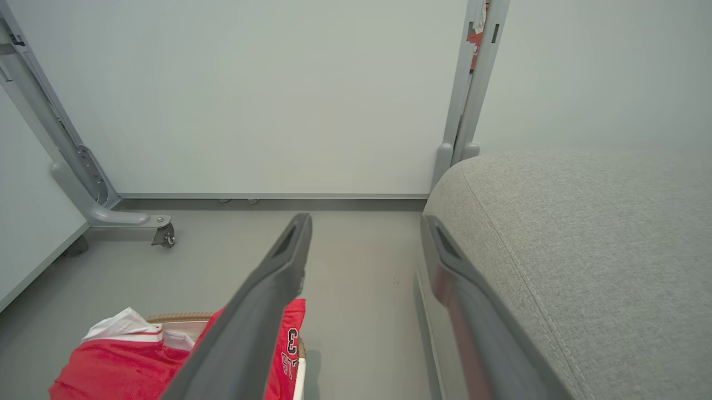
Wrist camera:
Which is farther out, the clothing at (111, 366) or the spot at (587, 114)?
the spot at (587, 114)
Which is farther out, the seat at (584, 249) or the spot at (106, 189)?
the spot at (106, 189)
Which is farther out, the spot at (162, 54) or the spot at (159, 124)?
the spot at (159, 124)
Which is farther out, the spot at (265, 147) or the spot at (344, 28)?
the spot at (265, 147)
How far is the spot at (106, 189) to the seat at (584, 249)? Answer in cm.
about 110cm
